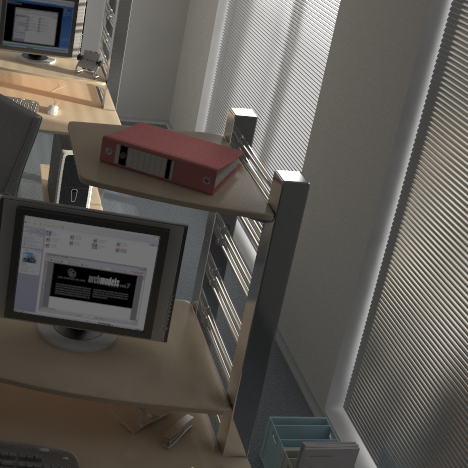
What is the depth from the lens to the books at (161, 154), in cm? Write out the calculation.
Opposite edges: (102, 137), (231, 174)
Real size across the view ~ 36.2 cm
Apparent size = sqrt((231 - 102)**2 + (174 - 137)**2) = 134 px
Focal length ~ 890 px
Distance = focal length * real size / apparent size = 890 * 36.2 / 134 = 240.4 cm
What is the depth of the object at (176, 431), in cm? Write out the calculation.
Opposite edges: (192, 416), (163, 445)
Real size across the view ~ 11.7 cm
Apparent size = sqrt((192 - 163)**2 + (445 - 416)**2) = 41 px
Distance = focal length * real size / apparent size = 890 * 11.7 / 41 = 254.0 cm
